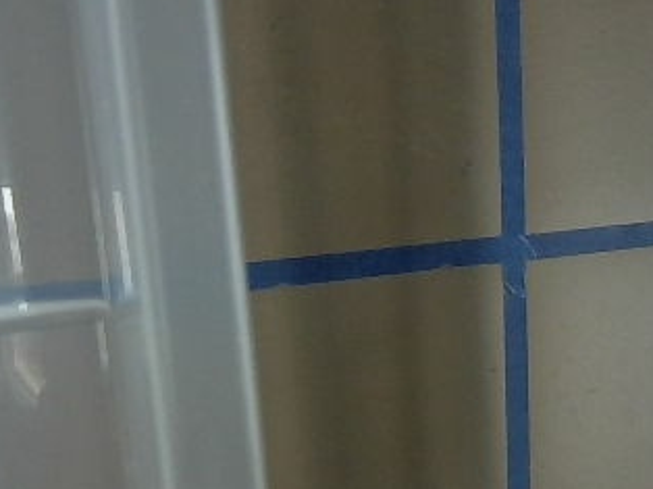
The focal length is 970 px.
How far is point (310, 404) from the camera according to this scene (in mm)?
343

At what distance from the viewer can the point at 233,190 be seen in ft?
1.07

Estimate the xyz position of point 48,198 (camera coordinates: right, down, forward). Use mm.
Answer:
(-87, -14, 309)

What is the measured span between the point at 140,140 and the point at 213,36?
41 mm

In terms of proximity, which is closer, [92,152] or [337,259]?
[92,152]

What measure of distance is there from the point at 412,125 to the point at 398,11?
0.129ft

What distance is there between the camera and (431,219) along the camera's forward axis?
34.7 cm

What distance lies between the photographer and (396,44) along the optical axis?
1.098 feet

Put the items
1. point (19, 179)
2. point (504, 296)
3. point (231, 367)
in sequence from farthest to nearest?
point (504, 296), point (231, 367), point (19, 179)

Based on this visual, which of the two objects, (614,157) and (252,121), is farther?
(614,157)

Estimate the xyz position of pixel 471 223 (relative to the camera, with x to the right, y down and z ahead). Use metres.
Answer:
(0.053, -0.008, 0.351)

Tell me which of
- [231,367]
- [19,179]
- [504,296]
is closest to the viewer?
[19,179]

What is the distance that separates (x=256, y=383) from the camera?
0.34 meters

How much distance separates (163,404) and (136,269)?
4.7 cm

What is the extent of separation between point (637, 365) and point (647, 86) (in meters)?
0.11

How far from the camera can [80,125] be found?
1.013 feet

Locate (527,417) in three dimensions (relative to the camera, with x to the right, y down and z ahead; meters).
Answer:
(0.077, 0.067, 0.369)

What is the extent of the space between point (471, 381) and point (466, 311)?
0.090 feet

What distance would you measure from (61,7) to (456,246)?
0.510 ft

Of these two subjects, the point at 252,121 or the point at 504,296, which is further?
the point at 504,296

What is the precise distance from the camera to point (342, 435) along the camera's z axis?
34.8cm

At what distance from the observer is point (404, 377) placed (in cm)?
35.2

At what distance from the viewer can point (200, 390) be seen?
1.085ft
